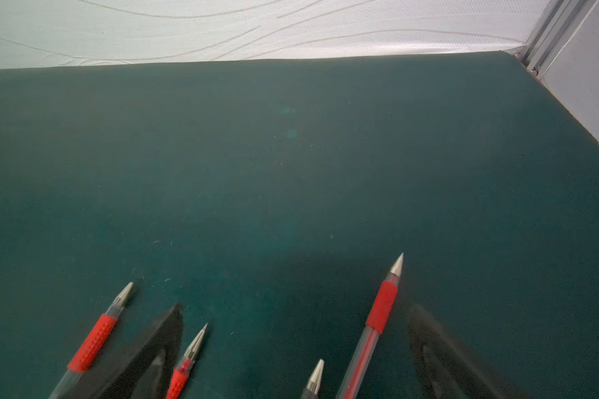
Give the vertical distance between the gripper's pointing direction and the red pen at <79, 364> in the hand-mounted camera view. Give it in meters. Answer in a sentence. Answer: The red pen at <79, 364> is 0.070 meters down.
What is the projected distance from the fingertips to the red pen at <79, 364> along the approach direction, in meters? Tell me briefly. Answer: Around 0.021 meters to go.
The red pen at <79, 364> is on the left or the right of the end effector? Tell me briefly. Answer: Hmm, left.
